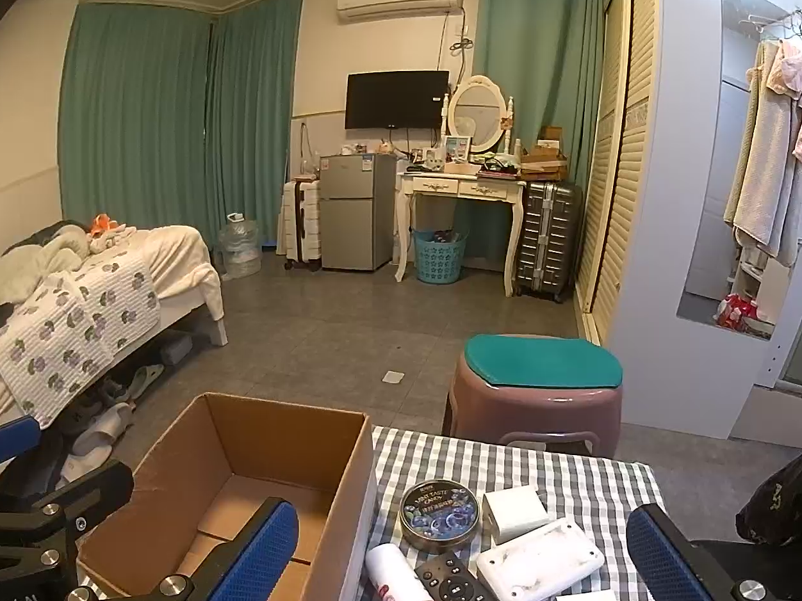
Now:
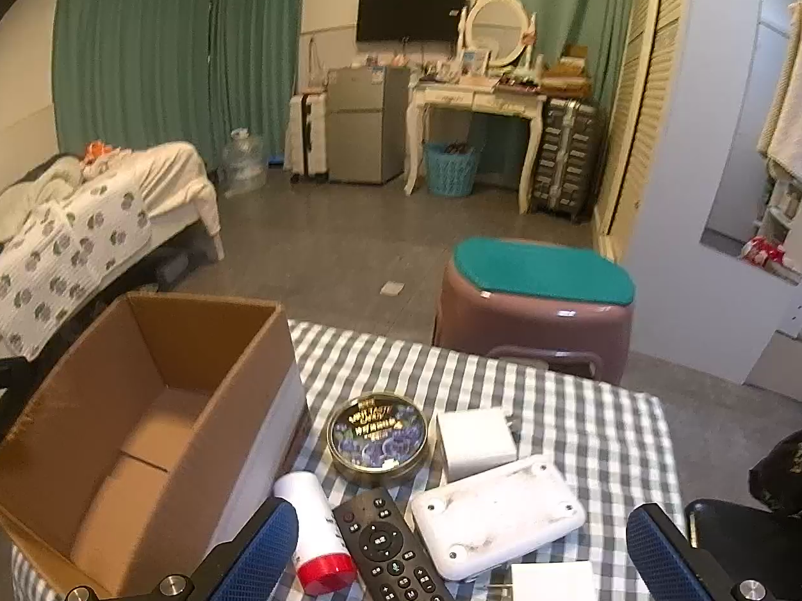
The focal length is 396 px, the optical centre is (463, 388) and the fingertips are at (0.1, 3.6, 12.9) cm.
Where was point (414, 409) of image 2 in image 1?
[466, 491]
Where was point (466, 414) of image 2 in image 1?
[506, 492]
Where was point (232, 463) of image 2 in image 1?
[348, 539]
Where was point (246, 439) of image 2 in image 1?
[354, 524]
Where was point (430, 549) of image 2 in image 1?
[496, 592]
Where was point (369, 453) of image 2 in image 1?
[437, 526]
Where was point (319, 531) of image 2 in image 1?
[409, 588]
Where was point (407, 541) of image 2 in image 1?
[477, 589]
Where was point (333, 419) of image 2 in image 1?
[399, 502]
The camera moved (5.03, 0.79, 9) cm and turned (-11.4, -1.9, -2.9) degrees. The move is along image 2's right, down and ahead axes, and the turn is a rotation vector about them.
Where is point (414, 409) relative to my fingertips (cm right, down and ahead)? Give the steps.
Match in image 1: (466, 491)
Lens distortion: small
Without the rotation = (466, 491) rotated by (11.4, 1.9, 2.9) degrees = (476, 410)
Parallax in x = 476 - 414 = 62 px
Pixels from centre = 476 - 463 = 13 px
Depth = (focal length * move right - pixels from centre * move ahead) / parallax = (396 * 5.03 - 13 * 9) / 62 = (1991.88 - 117) / 62 = 1874.88 / 62 = 30.2 cm
Right of the camera = (x - centre x) * depth / focal length = (414 - 463) * 30.2 / 396 = -3.7 cm
Down from the camera = (y - centre y) * depth / focal length = (409 - 388) * 30.2 / 396 = 1.6 cm
From the fingertips = (right, down, depth) - fingertips = (-3.7, 1.6, 30.2) - (0.1, 3.6, 12.9) = (-3.8, -2.0, 17.3) cm
If I closed now, would that point be between the fingertips? no
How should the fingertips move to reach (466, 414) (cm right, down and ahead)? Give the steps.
Match in image 1: (506, 492)
Lens distortion: small
Without the rotation = (506, 492) rotated by (11.4, 1.9, 2.9) degrees = (515, 413)
Parallax in x = 515 - 466 = 49 px
Pixels from centre = 515 - 463 = 52 px
Depth = (focal length * move right - pixels from centre * move ahead) / parallax = (396 * 5.03 - 52 * 9) / 49 = (1991.88 - 468) / 49 = 1523.88 / 49 = 31.1 cm
Right of the camera = (x - centre x) * depth / focal length = (466 - 463) * 31.1 / 396 = 0.2 cm
Down from the camera = (y - centre y) * depth / focal length = (414 - 388) * 31.1 / 396 = 2.0 cm
From the fingertips = (right, down, depth) - fingertips = (0.2, 2.0, 31.1) - (0.1, 3.6, 12.9) = (0.1, -1.6, 18.2) cm
If I closed now, would that point be between the fingertips? no
